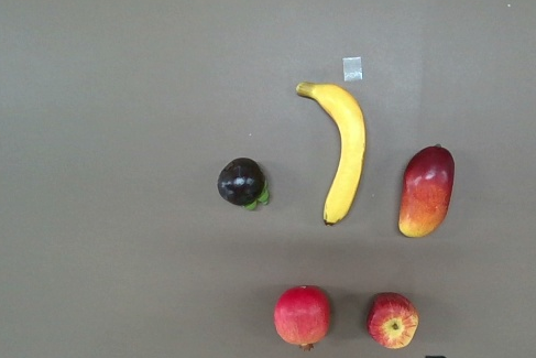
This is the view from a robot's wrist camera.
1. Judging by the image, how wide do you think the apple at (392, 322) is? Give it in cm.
To fit around the apple at (392, 322), the fingers should spread 6.6 cm.
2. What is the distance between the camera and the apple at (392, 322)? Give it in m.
In camera coordinates, the apple at (392, 322) has a depth of 0.558 m.
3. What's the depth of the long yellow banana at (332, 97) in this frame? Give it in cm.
The camera sees the long yellow banana at (332, 97) at a depth of 54.2 cm.
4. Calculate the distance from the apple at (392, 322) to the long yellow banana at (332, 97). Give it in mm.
In the real scene, the apple at (392, 322) and the long yellow banana at (332, 97) are separated by 300 mm, point to point.
